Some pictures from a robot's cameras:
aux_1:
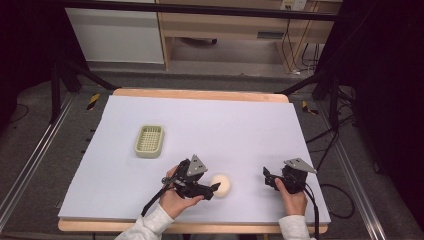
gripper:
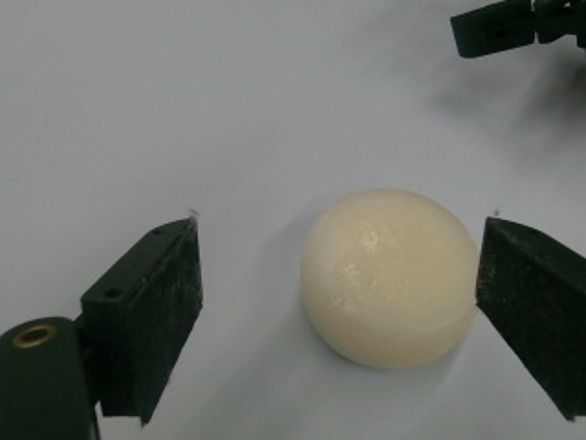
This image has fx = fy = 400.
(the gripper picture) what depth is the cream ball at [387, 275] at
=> 0.131 m
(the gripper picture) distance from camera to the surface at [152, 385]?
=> 0.073 m
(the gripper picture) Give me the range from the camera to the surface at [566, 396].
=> 0.070 m
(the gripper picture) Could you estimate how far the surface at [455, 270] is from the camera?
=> 0.135 m
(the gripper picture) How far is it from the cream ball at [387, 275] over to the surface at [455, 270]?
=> 0.024 m
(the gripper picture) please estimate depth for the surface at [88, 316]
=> 0.066 m
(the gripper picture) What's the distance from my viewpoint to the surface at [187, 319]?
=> 0.089 m
